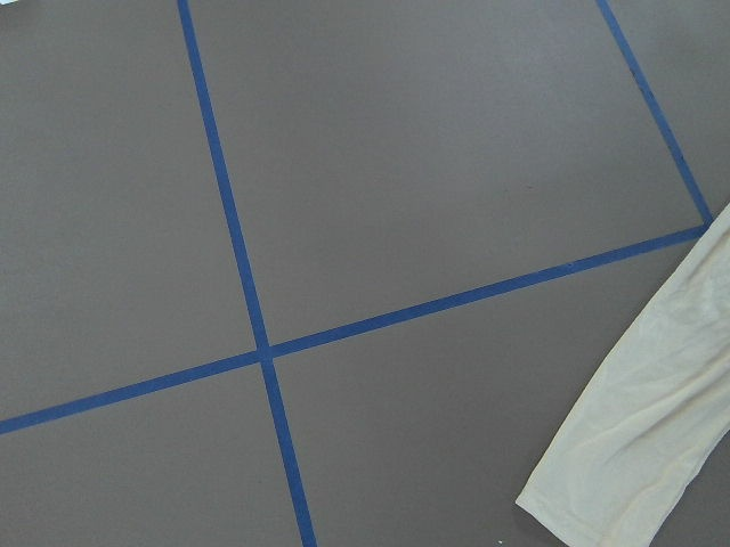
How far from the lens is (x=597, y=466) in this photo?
1.323ft

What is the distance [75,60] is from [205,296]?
0.265 meters

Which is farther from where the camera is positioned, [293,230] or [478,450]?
[293,230]

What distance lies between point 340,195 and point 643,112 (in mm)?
294

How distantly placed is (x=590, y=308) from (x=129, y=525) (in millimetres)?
396

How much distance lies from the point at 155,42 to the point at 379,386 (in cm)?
38.2

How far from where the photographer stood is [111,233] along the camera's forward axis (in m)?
0.448

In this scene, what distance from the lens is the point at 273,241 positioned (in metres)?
0.450

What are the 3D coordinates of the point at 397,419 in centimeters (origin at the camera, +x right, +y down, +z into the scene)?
(2.5, 11.2, 41.3)

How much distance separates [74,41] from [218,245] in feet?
0.828

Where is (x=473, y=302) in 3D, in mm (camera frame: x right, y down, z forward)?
(90, 22, 440)

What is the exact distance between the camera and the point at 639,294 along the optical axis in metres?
0.446

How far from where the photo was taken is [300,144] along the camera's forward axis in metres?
0.475

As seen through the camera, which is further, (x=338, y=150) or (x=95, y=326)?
(x=338, y=150)

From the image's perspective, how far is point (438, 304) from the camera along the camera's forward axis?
0.439m

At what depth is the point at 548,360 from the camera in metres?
0.429

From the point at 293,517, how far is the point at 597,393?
0.830 ft

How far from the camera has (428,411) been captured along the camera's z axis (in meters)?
0.415

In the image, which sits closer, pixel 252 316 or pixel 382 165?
pixel 252 316

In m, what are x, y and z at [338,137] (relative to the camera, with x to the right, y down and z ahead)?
(-0.025, -0.126, 0.478)

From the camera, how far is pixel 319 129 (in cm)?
48.0
